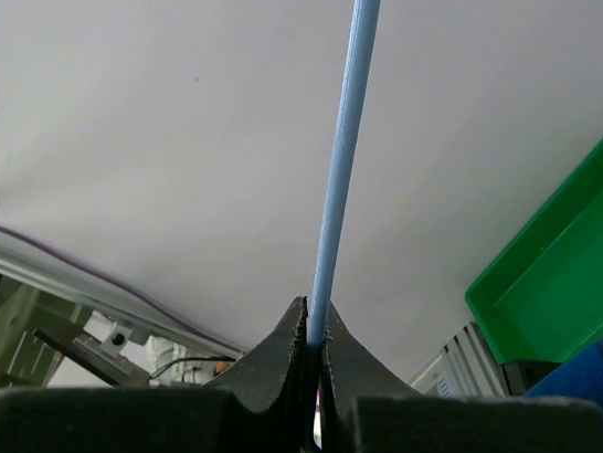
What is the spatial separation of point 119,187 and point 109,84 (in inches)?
6.24

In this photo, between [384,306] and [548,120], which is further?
[384,306]

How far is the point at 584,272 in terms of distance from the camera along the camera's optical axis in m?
0.641

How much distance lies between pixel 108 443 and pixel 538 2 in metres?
0.701

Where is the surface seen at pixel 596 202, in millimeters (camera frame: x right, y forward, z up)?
(481, 678, 39)

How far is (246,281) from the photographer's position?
0.790 m

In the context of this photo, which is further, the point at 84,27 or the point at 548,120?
the point at 548,120

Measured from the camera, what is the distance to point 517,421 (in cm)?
3.1

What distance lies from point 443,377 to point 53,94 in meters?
0.811

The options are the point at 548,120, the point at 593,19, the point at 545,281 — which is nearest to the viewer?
the point at 593,19

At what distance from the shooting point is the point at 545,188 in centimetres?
69.3

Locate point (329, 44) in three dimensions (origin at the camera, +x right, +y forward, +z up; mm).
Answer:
(39, 596, 248)

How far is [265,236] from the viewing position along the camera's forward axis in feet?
2.441

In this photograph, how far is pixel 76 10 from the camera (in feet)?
1.920

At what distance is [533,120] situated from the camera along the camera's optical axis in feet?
2.102

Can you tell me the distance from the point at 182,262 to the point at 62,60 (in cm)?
35.3

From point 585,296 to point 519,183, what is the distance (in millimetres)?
201

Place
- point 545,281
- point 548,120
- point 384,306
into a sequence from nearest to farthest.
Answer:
point 548,120 < point 545,281 < point 384,306

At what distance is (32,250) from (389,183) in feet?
2.033

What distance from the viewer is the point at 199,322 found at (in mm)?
838

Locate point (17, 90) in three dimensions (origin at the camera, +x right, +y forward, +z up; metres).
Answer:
(-0.403, 0.635, 0.193)

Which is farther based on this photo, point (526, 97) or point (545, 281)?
point (545, 281)

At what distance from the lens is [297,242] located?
749mm
